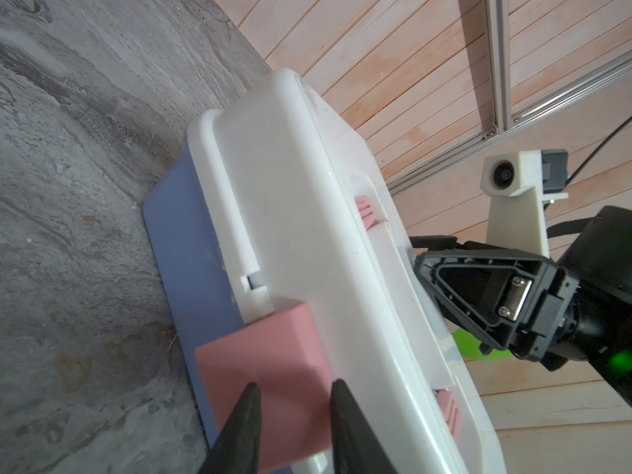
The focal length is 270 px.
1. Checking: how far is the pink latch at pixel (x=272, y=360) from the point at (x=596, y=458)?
~79.0 cm
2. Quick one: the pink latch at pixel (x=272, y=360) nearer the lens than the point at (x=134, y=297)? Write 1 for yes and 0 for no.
1
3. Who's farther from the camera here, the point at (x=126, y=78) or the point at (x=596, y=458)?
the point at (x=596, y=458)
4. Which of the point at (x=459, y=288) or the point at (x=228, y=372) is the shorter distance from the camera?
the point at (x=228, y=372)
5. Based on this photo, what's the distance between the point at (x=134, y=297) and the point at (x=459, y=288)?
~22.9 cm
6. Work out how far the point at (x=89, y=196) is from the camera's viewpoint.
~14.7 cm
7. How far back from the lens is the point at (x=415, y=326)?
~15.6 cm
